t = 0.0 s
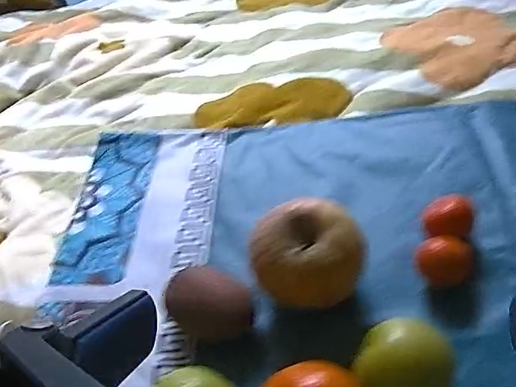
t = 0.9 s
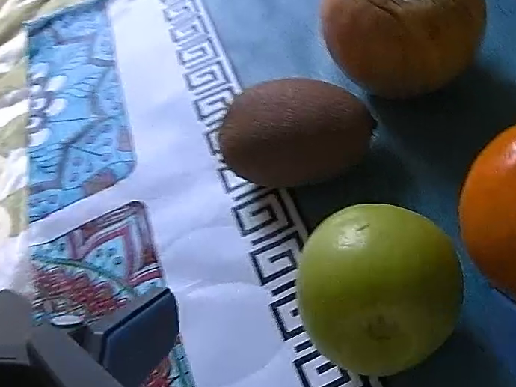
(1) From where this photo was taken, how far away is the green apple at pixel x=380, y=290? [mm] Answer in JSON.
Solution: {"answer_mm": 152}
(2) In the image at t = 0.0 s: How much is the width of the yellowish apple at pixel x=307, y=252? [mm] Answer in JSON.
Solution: {"answer_mm": 71}
